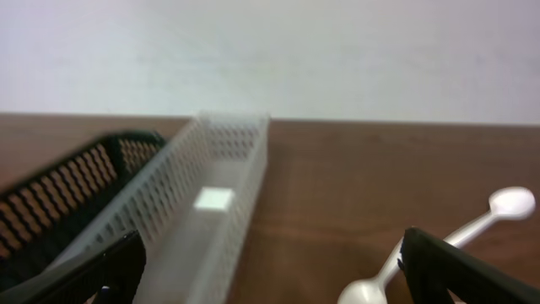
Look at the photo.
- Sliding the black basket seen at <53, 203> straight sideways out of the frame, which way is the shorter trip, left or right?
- Left.
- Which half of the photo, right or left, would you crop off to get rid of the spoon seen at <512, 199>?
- Right.
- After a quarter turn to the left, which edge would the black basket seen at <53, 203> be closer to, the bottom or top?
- Bottom.
